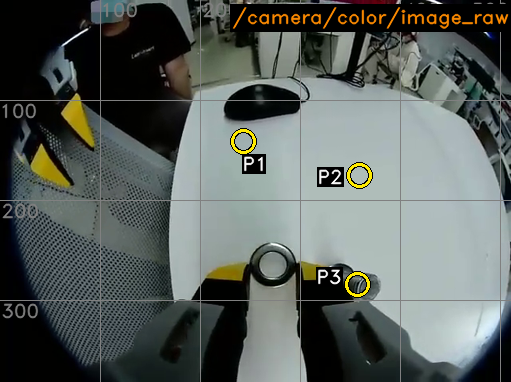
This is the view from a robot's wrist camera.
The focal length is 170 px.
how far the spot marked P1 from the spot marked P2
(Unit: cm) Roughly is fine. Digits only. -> 15
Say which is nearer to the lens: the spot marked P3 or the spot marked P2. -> spot marked P3
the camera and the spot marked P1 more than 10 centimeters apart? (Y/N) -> Y
